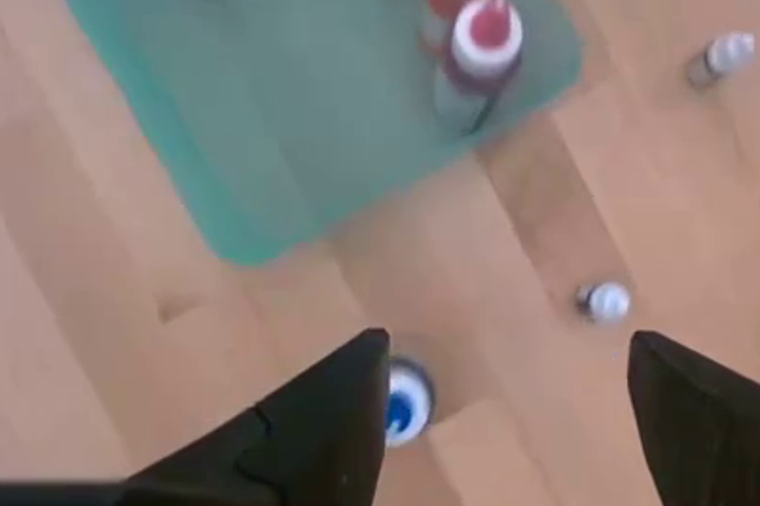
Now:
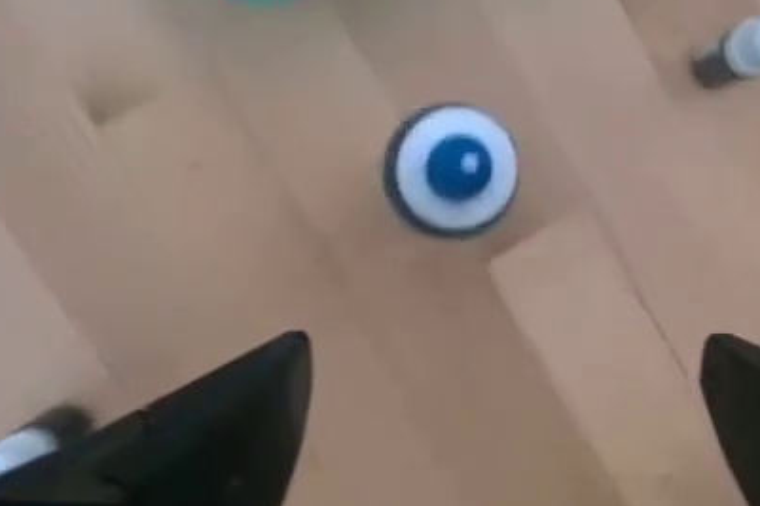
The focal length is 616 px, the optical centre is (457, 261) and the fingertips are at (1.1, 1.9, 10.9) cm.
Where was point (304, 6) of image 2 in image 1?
[310, 249]
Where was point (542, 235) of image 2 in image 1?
[467, 411]
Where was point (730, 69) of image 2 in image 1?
[593, 314]
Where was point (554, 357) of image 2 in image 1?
[471, 500]
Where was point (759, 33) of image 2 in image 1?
[607, 297]
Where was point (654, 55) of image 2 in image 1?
[550, 293]
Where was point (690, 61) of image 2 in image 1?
[575, 299]
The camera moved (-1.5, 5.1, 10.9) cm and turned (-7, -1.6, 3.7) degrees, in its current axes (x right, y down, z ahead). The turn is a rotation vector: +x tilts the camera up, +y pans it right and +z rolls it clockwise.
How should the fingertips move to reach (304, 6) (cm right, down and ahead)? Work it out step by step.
Same point in image 1: (310, 249)
Lens distortion: small
Corrected for the turn = (310, 249) rotated by (7, 1.6, -3.7) degrees = (324, 183)
Parallax in y = 183 - 6 = 177 px
Pixels from centre = 183 - 261 = -78 px
Depth = (focal length * move down - pixels from centre * move ahead) / parallax = (616 * 5.1 - (-78) * 10.9) / 177 = (3141.6 - (-850.2)) / 177 = 3991.8 / 177 = 22.6 cm
Right of the camera = (x - centre x) * depth / focal length = (304 - 457) * 22.6 / 616 = -5.6 cm
Down from the camera = (y - centre y) * depth / focal length = (6 - 261) * 22.6 / 616 = -9.4 cm
From the fingertips = (right, down, depth) - fingertips = (-5.6, -9.4, 22.6) - (1.1, 1.9, 10.9) = (-6.7, -11.3, 11.7) cm
Is that point where the fingertips would close? no
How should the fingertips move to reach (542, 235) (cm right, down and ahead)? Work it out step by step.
Same point in image 1: (467, 411)
Lens distortion: small
Corrected for the turn = (467, 411) rotated by (7, 1.6, -3.7) degrees = (491, 332)
Parallax in y = 332 - 235 = 97 px
Pixels from centre = 332 - 261 = 71 px
Depth = (focal length * move down - pixels from centre * move ahead) / parallax = (616 * 5.1 - 71 * 10.9) / 97 = (3141.6 - 773.9) / 97 = 2367.7 / 97 = 24.4 cm
Right of the camera = (x - centre x) * depth / focal length = (542 - 457) * 24.4 / 616 = 3.4 cm
Down from the camera = (y - centre y) * depth / focal length = (235 - 261) * 24.4 / 616 = -1.0 cm
From the fingertips = (right, down, depth) - fingertips = (3.4, -1.0, 24.4) - (1.1, 1.9, 10.9) = (2.3, -2.9, 13.5) cm
Is that point where the fingertips would close? no
